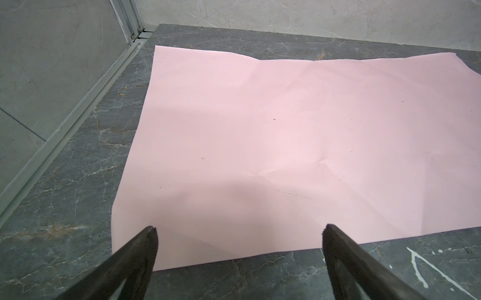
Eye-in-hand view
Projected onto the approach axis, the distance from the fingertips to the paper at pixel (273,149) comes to 10.8cm.
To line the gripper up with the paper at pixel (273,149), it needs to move 4.0cm right.
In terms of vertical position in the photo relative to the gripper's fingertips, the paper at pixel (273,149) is further up.
